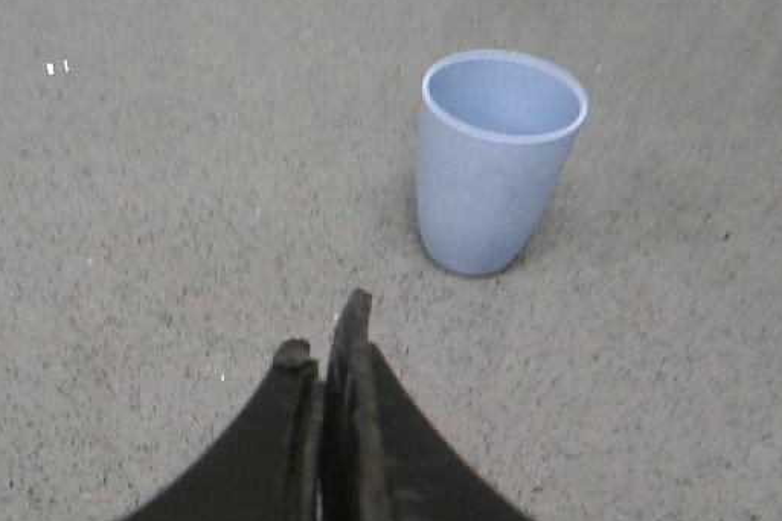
Prompt: What's the minimum gripper opening that fits around the blue cup in centimetres? No need to be exact.
Response: 7 cm

